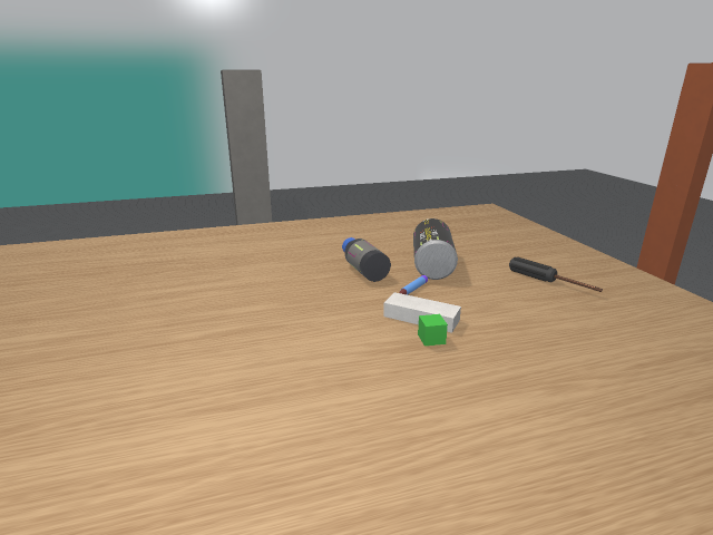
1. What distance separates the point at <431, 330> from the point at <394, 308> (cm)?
7.5 cm.
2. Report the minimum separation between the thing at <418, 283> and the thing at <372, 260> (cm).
4.4 cm.
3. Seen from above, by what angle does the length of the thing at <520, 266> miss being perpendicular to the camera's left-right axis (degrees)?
43 deg.
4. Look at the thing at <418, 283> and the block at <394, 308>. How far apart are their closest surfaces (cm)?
1.0 cm.
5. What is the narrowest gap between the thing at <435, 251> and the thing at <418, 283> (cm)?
0.5 cm.
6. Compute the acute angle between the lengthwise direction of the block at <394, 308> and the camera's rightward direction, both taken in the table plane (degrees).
27 deg.
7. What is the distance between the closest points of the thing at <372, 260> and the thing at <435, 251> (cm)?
3.7 cm.
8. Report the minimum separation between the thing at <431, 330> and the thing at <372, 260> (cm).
16.4 cm.
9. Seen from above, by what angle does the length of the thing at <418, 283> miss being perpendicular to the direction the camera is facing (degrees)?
53 deg.
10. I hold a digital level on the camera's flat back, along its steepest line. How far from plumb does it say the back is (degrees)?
23 deg.
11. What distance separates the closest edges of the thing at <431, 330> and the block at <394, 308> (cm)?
0.8 cm.
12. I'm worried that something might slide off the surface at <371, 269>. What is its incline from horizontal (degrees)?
90 deg.
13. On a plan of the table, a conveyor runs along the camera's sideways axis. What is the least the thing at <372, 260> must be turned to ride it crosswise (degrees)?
24 deg.
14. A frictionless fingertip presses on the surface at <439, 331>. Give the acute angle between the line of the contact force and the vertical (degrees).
89 deg.
